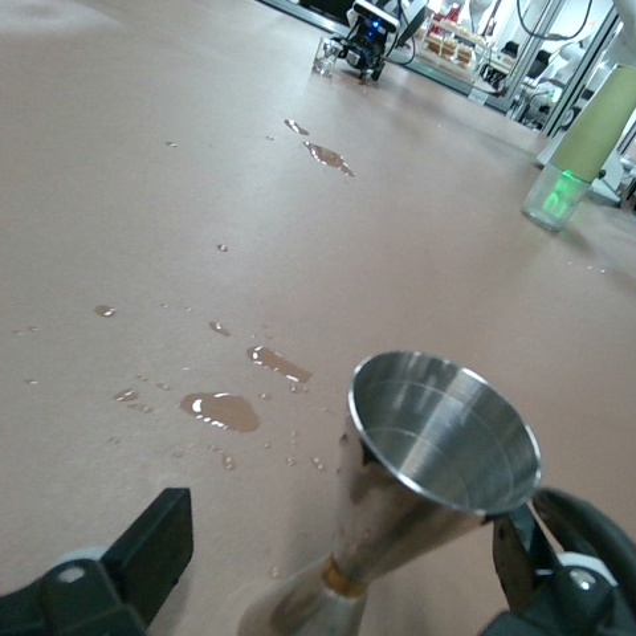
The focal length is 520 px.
The gripper should point straight at the jigger @ <440, 457>. How far must it move in each in-plane direction?
(A) right 0.028 meters and down 0.029 meters
(B) right 0.028 meters and up 0.029 meters
(C) left 0.028 meters and down 0.029 meters
(D) left 0.028 meters and up 0.029 meters
=> B
